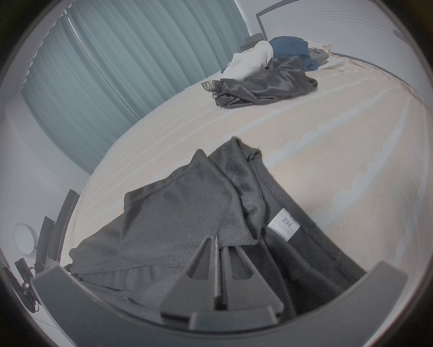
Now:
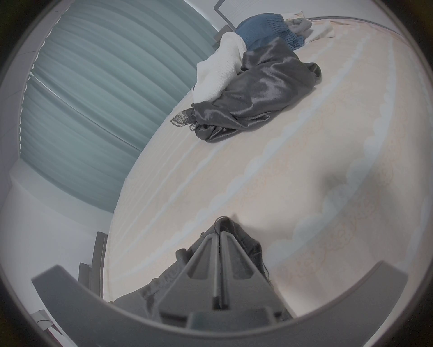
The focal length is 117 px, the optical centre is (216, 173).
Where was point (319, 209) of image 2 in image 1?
[299, 139]
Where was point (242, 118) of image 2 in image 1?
[257, 95]
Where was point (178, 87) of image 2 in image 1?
[195, 70]
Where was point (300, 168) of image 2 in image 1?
[289, 123]
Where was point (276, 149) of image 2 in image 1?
[276, 114]
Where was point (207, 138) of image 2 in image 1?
[225, 104]
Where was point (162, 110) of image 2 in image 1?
[173, 87]
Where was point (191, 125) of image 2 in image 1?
[214, 94]
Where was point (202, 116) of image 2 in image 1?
[229, 87]
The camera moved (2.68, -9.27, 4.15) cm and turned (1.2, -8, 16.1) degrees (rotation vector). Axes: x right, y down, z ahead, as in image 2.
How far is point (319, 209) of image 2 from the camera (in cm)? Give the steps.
Match in image 1: (299, 139)
Lens distortion: too large to triangulate
Estimated depth ≈ 6.5 cm
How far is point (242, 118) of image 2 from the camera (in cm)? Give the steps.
Match in image 1: (257, 95)
Lens distortion: too large to triangulate
Estimated depth ≈ 14.6 cm
